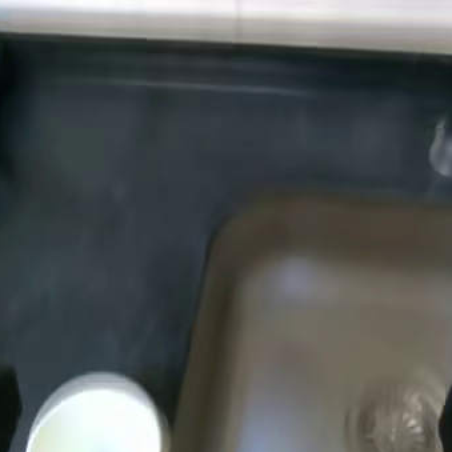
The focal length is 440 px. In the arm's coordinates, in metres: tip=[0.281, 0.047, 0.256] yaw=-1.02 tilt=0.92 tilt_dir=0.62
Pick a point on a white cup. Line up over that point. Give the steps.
White cup: at (95, 430)
Where the gripper would land: (257, 429)
Gap right in the picture ≈ -0.090 m
Gap up in the picture ≈ -0.006 m
Picture right, in the arm's axes = (cos(yaw), sin(yaw)) = (cos(-1.02), sin(-1.02)) = (0.523, -0.852)
Picture up, in the arm's axes = (-sin(yaw), cos(yaw)) = (0.852, 0.523)
Move = gap right × picture right + gap up × picture up = -0.090 × (0.523, -0.852) + (-0.006) × (0.852, 0.523) = (-0.052, 0.074) m
New position = tip + move = (0.281, 0.047) + (-0.052, 0.074) = (0.229, 0.121) m
Distance to move = √((-0.052)² + 0.074²) = 0.090 m
Already lined up (within 0.02 m)? 0.090 ≥ 0.02, so no
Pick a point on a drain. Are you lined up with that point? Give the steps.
Drain: at (400, 420)
Where the gripper would land: (257, 429)
Gap right in the picture ≈ 0.110 m
Gap up in the picture ≈ 0.009 m
Picture right, in the arm's axes = (cos(yaw), sin(yaw)) = (cos(-1.02), sin(-1.02)) = (0.523, -0.852)
Picture up, in the arm's axes = (-sin(yaw), cos(yaw)) = (0.852, 0.523)
Move = gap right × picture right + gap up × picture up = 0.110 × (0.523, -0.852) + 0.009 × (0.852, 0.523) = (0.065, -0.089) m
New position = tip + move = (0.281, 0.047) + (0.065, -0.089) = (0.346, -0.042) m
Distance to move = √(0.065² + (-0.089)²) = 0.110 m
Lined up (within 0.02 m)? 0.110 ≥ 0.02, so no
